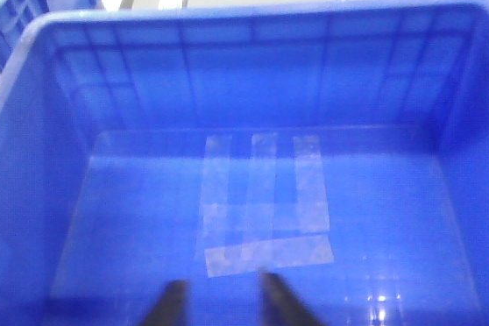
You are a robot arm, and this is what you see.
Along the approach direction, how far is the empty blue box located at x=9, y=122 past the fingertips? 10.0 inches.
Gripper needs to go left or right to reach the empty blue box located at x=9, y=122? Left.
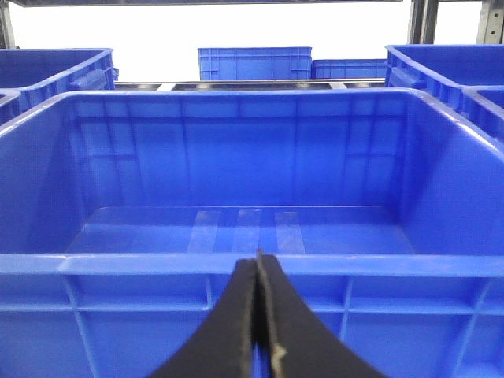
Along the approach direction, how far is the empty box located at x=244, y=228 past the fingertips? 12.4 inches.
